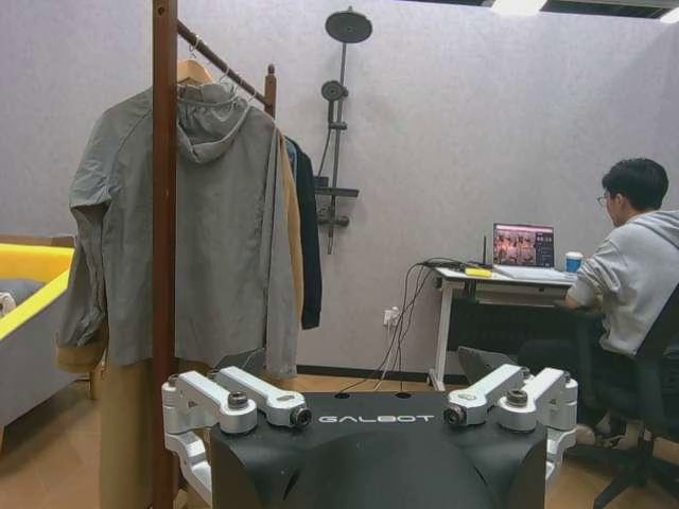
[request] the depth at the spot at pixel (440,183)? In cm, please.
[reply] 239.9 cm.
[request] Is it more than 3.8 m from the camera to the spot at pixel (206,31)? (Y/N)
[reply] N.
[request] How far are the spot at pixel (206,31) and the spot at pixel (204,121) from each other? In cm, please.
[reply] 172.4 cm.
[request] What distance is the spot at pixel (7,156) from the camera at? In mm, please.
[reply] 2418 mm.
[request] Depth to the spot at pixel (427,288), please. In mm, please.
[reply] 2461 mm.
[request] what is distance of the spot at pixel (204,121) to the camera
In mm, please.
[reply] 928 mm.
